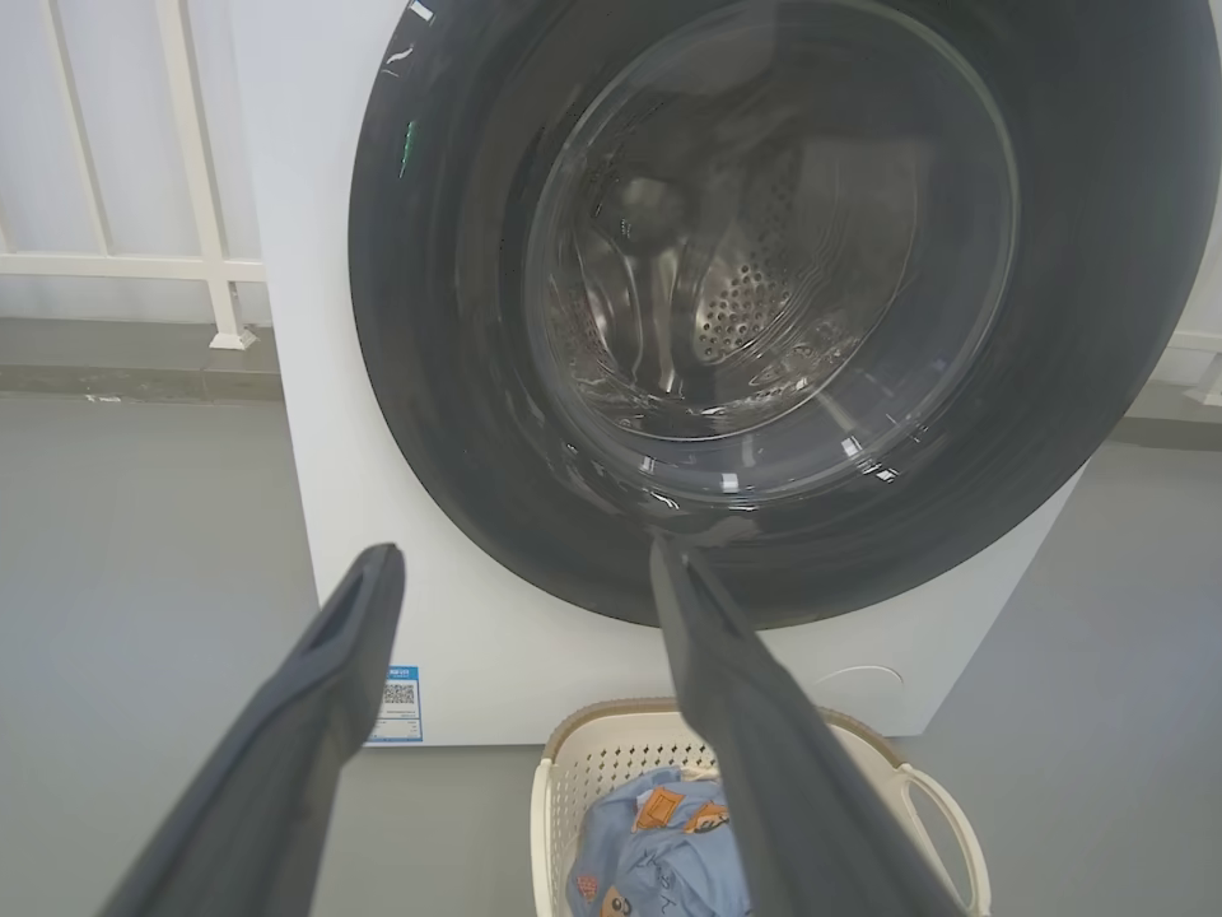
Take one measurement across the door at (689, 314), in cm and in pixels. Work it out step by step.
Real span ≈ 46.6 cm
Edge pixels: (354, 314), (1180, 314)
Apparent span = 1180 - 354 = 826 px
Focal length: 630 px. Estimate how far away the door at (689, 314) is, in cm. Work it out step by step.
Depth = focal length · real span / apparent span = 630 · 46.6 / 826 = 35.5 cm
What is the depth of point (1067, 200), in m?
0.33
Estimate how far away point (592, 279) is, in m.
0.41
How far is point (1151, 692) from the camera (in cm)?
71.8
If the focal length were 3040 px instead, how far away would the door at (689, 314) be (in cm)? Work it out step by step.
Depth = focal length · real span / apparent span = 3040 · 46.6 / 826 = 171.5 cm
